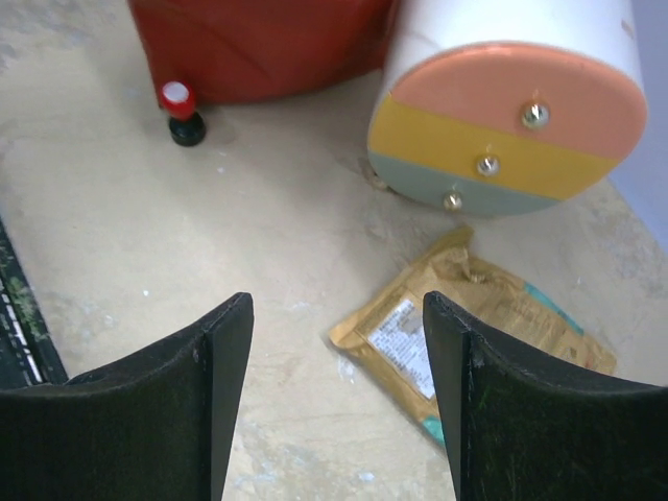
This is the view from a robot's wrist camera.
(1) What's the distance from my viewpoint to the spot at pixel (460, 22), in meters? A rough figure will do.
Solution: 0.30
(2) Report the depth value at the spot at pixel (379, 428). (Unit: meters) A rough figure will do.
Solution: 0.43
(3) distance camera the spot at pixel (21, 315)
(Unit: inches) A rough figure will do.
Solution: 16
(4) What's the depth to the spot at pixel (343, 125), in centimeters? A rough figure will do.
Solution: 53
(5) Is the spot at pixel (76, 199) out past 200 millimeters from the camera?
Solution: Yes
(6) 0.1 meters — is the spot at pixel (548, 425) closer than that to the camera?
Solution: Yes
